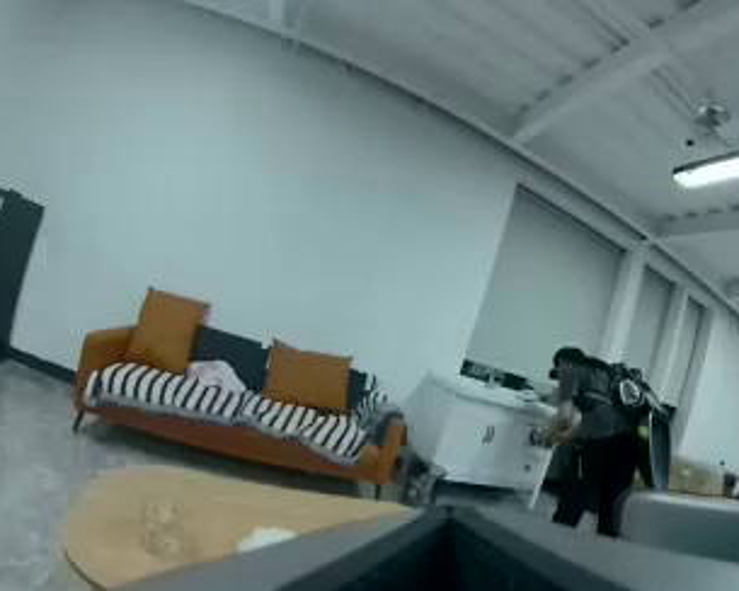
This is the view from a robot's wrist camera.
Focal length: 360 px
I need to know: is the table near (163, 524) nearer the camera than the orange sofa near (241, 398) is? Answer: yes
I need to know: is the spot at (207, 388) nearer the camera than the spot at (684, 366) is? Answer: yes
I need to know: is the spot at (505, 107) nearer the camera than the spot at (267, 466) is? Answer: no
I need to know: is the spot at (427, 335) nearer the camera than the spot at (456, 480) is? Answer: no
Estimate the distance between the camera and the spot at (134, 204). Answer: 2.23 meters
